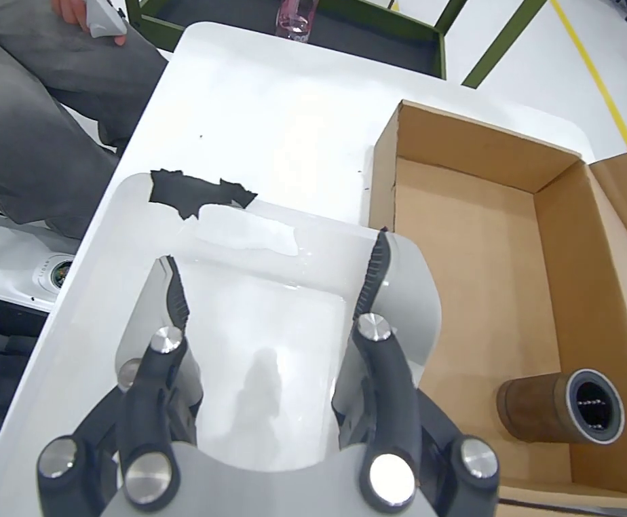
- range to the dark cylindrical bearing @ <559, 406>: 0.233 metres
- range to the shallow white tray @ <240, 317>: 0.274 metres
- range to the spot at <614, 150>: 1.688 metres
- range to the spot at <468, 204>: 0.377 metres
